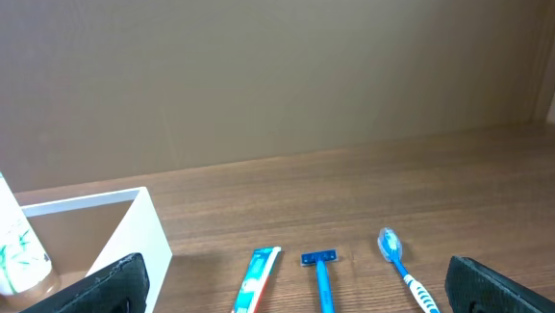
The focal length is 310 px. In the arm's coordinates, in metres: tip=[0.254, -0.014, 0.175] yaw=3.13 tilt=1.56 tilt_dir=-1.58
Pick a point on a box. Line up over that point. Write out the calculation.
Box: pixel (97, 227)
Going straight down, the gripper lands: below the picture
Offset right in the picture ~ -0.260 m
Offset up in the picture ~ 0.218 m
Picture right, in the arm's axes = (cos(yaw), sin(yaw)) = (cos(3.13), sin(3.13)) = (-1.000, 0.012)
Picture up, in the arm's axes = (-sin(yaw), cos(yaw)) = (-0.012, -1.000)
Move = offset right * picture right + offset up * picture up = -0.260 * (-1.000, 0.012) + 0.218 * (-0.012, -1.000) = (0.257, -0.221) m
Goal = tip + move = (0.254, -0.014) + (0.257, -0.221) = (0.511, -0.235) m
Length of the move = sqrt(0.257**2 + (-0.221)**2) = 0.339 m
Lined up before the move (within 0.02 m)? 0.339 >= 0.02, so no
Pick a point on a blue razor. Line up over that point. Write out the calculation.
Blue razor: pixel (313, 258)
Going straight down, the gripper lands: below the picture
Offset right in the picture ~ -0.012 m
Offset up in the picture ~ 0.199 m
Picture right, in the arm's axes = (cos(yaw), sin(yaw)) = (cos(3.13), sin(3.13)) = (-1.000, 0.012)
Picture up, in the arm's axes = (-sin(yaw), cos(yaw)) = (-0.012, -1.000)
Move = offset right * picture right + offset up * picture up = -0.012 * (-1.000, 0.012) + 0.199 * (-0.012, -1.000) = (0.010, -0.199) m
Goal = tip + move = (0.254, -0.014) + (0.010, -0.199) = (0.264, -0.213) m
Length of the move = sqrt(0.010**2 + (-0.199)**2) = 0.199 m
Lined up before the move (within 0.02 m)? 0.199 >= 0.02, so no
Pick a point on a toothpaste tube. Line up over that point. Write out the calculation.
Toothpaste tube: pixel (265, 253)
Going straight down, the gripper lands: below the picture
Offset right in the picture ~ -0.066 m
Offset up in the picture ~ 0.208 m
Picture right, in the arm's axes = (cos(yaw), sin(yaw)) = (cos(3.13), sin(3.13)) = (-1.000, 0.012)
Picture up, in the arm's axes = (-sin(yaw), cos(yaw)) = (-0.012, -1.000)
Move = offset right * picture right + offset up * picture up = -0.066 * (-1.000, 0.012) + 0.208 * (-0.012, -1.000) = (0.064, -0.209) m
Goal = tip + move = (0.254, -0.014) + (0.064, -0.209) = (0.318, -0.223) m
Length of the move = sqrt(0.064**2 + (-0.209)**2) = 0.219 m
Lined up before the move (within 0.02 m)? 0.219 >= 0.02, so no
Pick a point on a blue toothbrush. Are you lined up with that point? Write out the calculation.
Blue toothbrush: pixel (390, 246)
Going straight down, the gripper lands: below the picture
Offset right in the picture ~ 0.074 m
Offset up in the picture ~ 0.197 m
Picture right, in the arm's axes = (cos(yaw), sin(yaw)) = (cos(3.13), sin(3.13)) = (-1.000, 0.012)
Picture up, in the arm's axes = (-sin(yaw), cos(yaw)) = (-0.012, -1.000)
Move = offset right * picture right + offset up * picture up = 0.074 * (-1.000, 0.012) + 0.197 * (-0.012, -1.000) = (-0.076, -0.196) m
Goal = tip + move = (0.254, -0.014) + (-0.076, -0.196) = (0.178, -0.210) m
Length of the move = sqrt((-0.076)**2 + (-0.196)**2) = 0.210 m
Lined up (within 0.02 m)? 0.210 >= 0.02, so no
